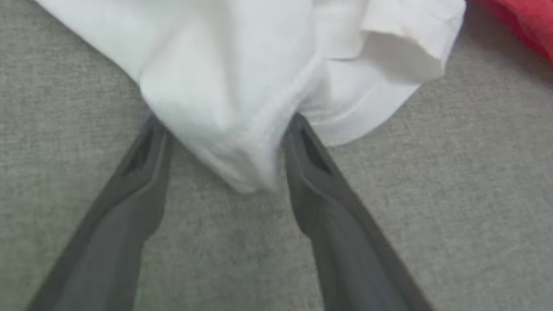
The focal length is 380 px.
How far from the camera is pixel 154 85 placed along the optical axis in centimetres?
9.2

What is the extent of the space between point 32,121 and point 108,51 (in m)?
0.028

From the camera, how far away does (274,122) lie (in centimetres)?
9.4

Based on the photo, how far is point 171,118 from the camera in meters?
0.091

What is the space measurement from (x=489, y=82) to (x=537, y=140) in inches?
1.12

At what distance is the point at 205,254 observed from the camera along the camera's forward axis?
10.2 cm

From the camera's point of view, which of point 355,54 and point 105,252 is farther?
point 355,54

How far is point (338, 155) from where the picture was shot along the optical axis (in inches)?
4.84

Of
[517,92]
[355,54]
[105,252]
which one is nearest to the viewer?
[105,252]

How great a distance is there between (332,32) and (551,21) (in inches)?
3.61

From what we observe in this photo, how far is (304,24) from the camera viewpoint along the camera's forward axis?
9.6cm

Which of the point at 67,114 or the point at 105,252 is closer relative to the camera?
the point at 105,252

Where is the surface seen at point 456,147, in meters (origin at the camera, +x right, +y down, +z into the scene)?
(0.064, -0.003, 0.140)

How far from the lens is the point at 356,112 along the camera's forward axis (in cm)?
12.3

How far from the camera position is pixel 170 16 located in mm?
98

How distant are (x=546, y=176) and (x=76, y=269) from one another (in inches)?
6.43

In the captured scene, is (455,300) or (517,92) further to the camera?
(517,92)

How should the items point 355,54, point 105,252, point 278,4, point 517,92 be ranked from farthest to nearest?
point 517,92, point 355,54, point 278,4, point 105,252

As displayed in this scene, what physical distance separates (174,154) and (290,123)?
34 mm

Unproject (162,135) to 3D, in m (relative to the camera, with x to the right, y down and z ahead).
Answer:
(-0.028, -0.005, 0.092)

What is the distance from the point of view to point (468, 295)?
129 millimetres

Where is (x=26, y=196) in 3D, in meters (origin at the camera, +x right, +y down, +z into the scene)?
(-0.062, 0.011, 0.089)

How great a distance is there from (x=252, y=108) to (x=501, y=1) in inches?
4.58
